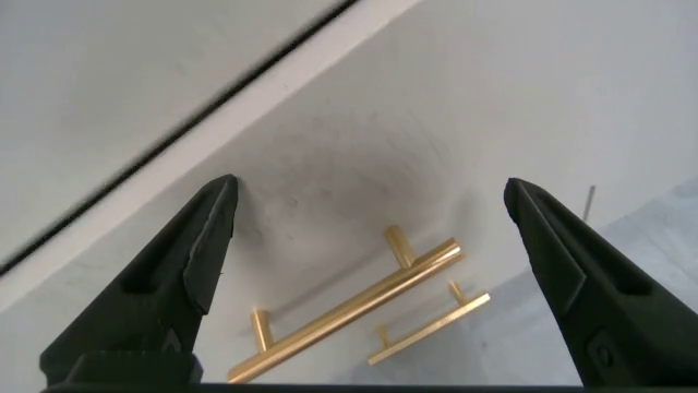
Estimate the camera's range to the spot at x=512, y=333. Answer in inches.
20.3in.
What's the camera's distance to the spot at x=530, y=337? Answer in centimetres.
50.2cm.
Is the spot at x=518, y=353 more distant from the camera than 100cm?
No.
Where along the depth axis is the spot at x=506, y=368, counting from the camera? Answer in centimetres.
50.4cm.
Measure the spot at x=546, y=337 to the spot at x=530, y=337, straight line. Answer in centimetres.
2.1cm.
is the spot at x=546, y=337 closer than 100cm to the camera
Yes.
